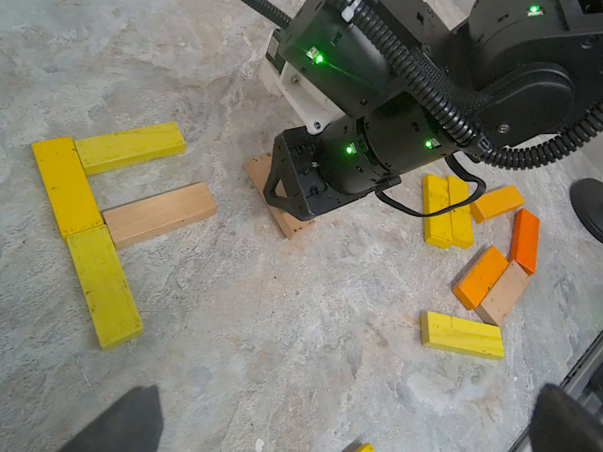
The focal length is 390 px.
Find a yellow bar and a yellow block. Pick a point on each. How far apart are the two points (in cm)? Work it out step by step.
Yellow bar: at (56, 157), depth ~ 32.1 cm
Yellow block: at (126, 148), depth ~ 35.0 cm
Difference in the image plane ~ 4.2 cm
Depth difference = 35.0 - 32.1 = 2.9 cm
Total distance = sqrt(difference in the image plane**2 + depth difference**2) = sqrt(4.2**2 + 2.9**2) = 5.1 cm
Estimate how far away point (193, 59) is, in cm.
44.2
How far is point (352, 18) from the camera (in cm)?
19.2
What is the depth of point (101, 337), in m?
0.274
